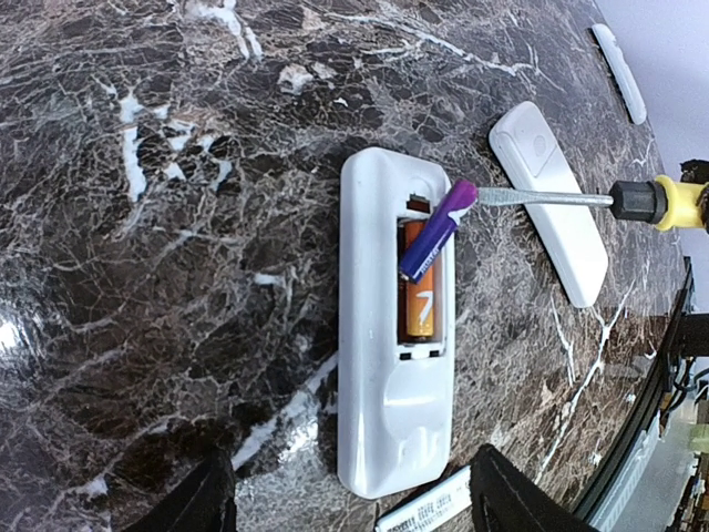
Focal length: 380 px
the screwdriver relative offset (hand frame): 10.5 centimeters to the right, 6.8 centimeters up, 3.3 centimeters forward.
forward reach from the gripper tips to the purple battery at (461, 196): 6.8 centimeters.
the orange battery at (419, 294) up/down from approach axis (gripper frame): 2.2 centimeters up.
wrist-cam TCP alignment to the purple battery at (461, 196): 3.9 centimeters to the right, 5.7 centimeters up.
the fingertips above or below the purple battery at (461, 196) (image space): Below.
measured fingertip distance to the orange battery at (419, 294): 6.8 centimeters.
